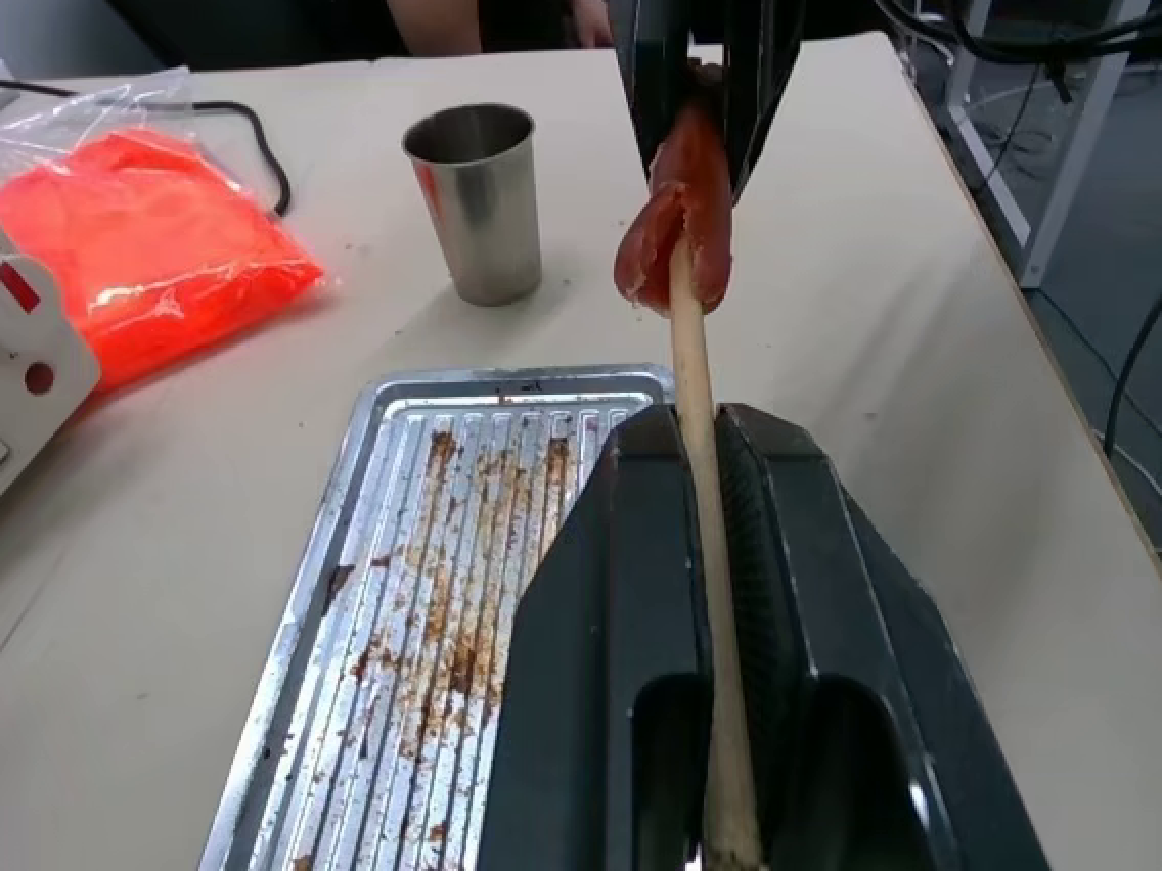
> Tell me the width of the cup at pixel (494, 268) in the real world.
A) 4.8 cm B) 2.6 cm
A) 4.8 cm
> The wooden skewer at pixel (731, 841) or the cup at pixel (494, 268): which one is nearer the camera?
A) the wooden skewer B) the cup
A) the wooden skewer
